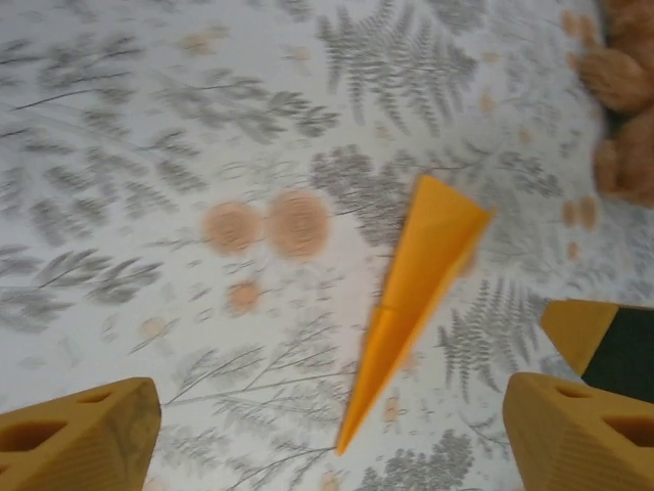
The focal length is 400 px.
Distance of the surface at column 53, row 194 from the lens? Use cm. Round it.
About 18 cm
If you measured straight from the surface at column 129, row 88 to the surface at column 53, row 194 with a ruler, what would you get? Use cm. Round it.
About 6 cm
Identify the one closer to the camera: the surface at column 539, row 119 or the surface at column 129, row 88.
The surface at column 129, row 88
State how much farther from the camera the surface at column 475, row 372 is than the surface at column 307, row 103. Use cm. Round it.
About 8 cm
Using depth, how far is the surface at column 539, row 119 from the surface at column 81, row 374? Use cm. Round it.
About 42 cm
